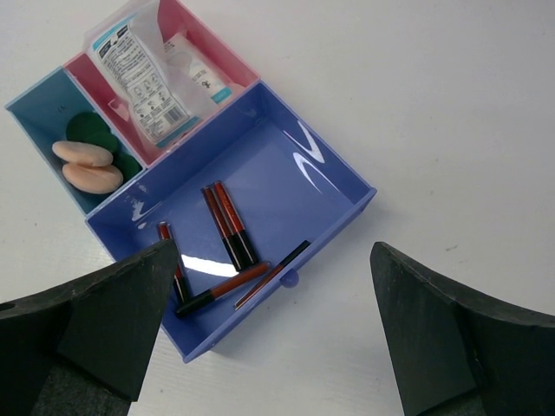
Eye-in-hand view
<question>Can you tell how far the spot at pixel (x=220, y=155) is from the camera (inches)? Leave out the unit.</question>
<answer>15.9</answer>
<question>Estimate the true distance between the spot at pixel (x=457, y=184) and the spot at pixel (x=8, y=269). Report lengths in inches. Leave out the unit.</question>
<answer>20.6</answer>
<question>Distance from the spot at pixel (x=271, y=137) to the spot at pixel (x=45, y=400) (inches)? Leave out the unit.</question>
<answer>14.1</answer>
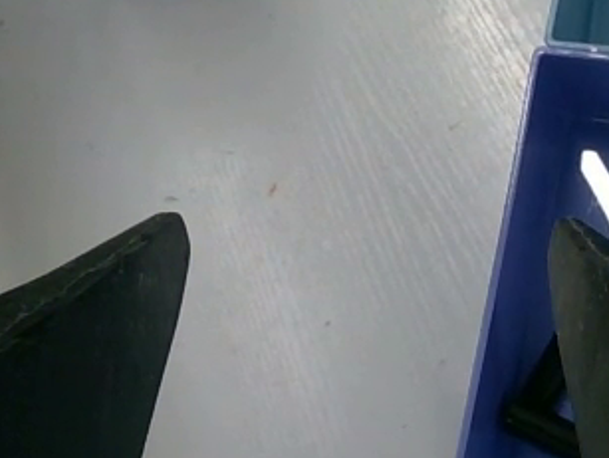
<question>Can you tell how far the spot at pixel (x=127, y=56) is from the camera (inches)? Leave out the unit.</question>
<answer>15.9</answer>
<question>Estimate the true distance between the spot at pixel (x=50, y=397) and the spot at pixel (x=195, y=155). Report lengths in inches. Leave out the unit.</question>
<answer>11.1</answer>
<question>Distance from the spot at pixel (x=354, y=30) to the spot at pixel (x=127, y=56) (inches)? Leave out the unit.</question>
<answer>4.9</answer>
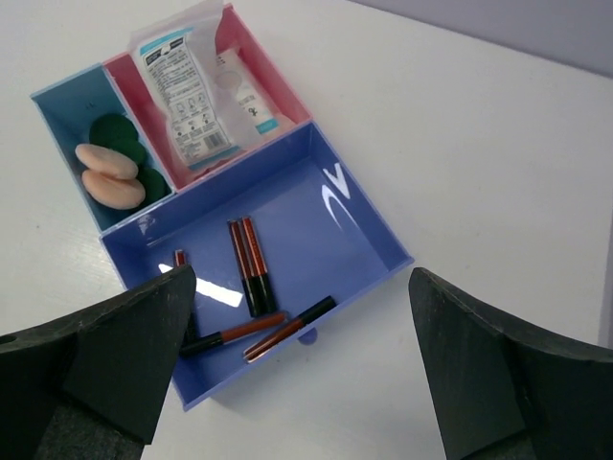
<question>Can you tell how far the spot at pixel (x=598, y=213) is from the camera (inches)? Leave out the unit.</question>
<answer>16.7</answer>
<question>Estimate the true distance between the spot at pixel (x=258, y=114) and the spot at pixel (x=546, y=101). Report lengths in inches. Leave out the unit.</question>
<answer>14.2</answer>
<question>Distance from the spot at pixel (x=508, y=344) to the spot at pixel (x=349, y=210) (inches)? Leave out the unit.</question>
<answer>13.2</answer>
